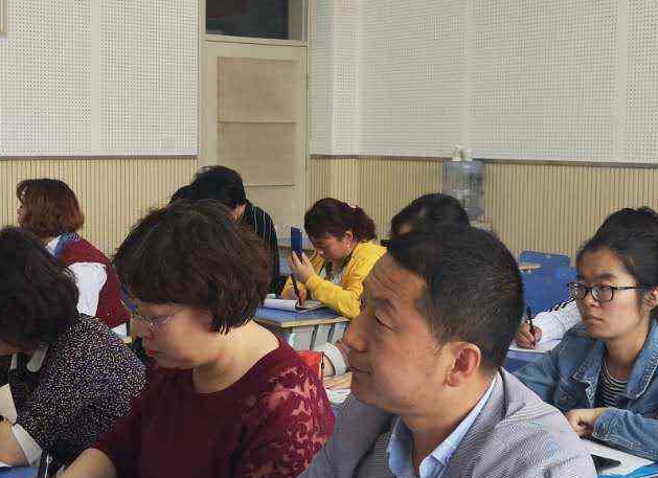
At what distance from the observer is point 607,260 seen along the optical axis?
293 cm

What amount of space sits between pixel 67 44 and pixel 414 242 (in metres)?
6.63

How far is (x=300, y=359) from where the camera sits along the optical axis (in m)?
2.16

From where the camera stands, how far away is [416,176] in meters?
8.62

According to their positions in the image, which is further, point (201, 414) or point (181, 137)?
point (181, 137)

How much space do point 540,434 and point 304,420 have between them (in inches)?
24.3

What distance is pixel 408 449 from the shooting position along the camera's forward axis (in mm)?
1702

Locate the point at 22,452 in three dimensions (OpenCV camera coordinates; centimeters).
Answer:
(-71, 49, 248)

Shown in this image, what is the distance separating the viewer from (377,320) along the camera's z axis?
1621mm

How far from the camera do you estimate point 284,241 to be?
9.09 meters

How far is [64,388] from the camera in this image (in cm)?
251

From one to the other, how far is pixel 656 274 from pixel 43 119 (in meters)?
5.68

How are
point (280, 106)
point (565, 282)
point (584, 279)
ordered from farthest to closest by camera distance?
1. point (280, 106)
2. point (565, 282)
3. point (584, 279)

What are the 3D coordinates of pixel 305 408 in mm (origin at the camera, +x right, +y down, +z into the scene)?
(-46, 325, 2093)

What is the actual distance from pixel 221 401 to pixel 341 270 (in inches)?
147

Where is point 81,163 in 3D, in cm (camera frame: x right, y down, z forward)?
(-184, -56, 791)

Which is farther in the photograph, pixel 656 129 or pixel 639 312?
pixel 656 129

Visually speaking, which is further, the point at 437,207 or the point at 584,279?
the point at 437,207

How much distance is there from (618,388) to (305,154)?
6.35 metres

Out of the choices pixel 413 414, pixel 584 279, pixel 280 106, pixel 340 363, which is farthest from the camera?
pixel 280 106

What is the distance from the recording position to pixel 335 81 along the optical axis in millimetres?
8967

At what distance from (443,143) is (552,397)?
5394 mm

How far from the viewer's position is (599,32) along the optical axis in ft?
24.4
